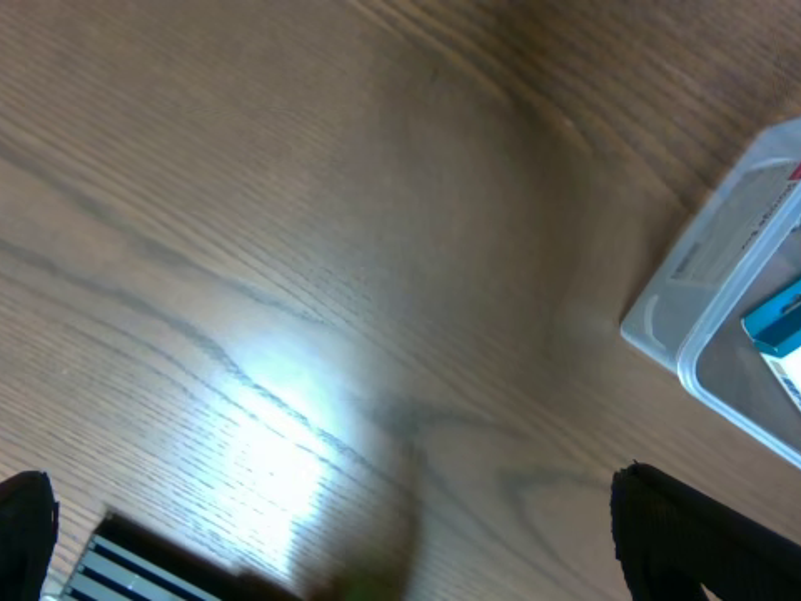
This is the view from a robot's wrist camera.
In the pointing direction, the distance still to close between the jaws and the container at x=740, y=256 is 18 centimetres.
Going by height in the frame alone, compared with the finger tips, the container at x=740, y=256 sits higher.
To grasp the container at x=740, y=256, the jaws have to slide right.
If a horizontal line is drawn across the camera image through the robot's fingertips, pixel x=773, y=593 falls below it.
